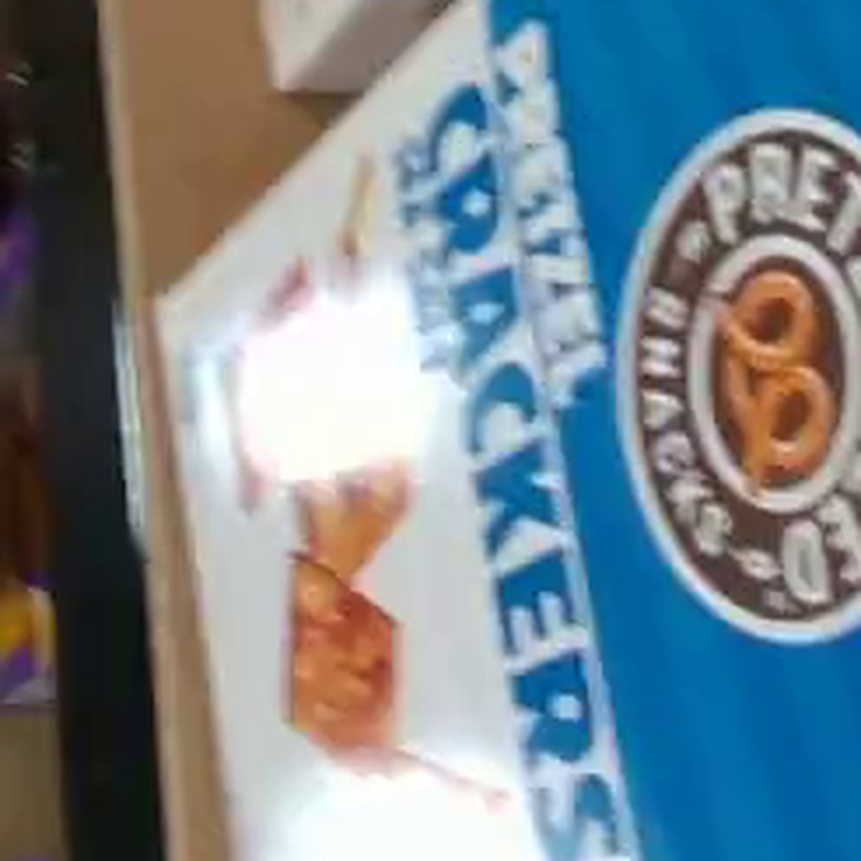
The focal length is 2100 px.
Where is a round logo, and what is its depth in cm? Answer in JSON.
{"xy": [778, 362], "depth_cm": 22.8}
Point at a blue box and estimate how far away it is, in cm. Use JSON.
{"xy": [859, 456], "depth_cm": 21.6}
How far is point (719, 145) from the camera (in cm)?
24.0
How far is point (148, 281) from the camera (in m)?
0.40
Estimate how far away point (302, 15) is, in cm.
41.3
